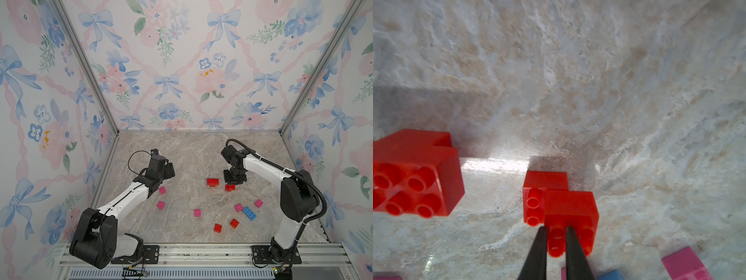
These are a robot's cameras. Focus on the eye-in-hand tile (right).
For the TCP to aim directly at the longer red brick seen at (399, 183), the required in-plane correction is 3 in to the left and 1 in up.
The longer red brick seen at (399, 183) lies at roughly 3 in from the camera.
